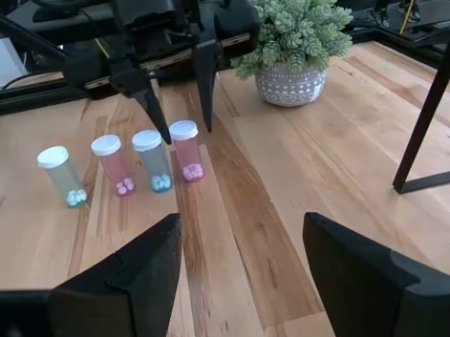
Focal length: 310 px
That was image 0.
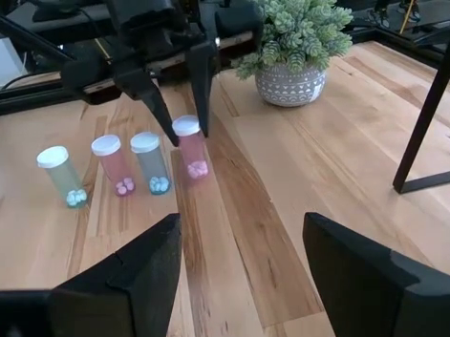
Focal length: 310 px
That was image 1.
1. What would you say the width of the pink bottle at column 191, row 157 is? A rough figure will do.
1 in
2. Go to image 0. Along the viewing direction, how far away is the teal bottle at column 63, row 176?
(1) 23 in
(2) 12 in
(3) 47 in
2
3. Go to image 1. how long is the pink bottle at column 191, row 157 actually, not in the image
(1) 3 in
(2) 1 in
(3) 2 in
1
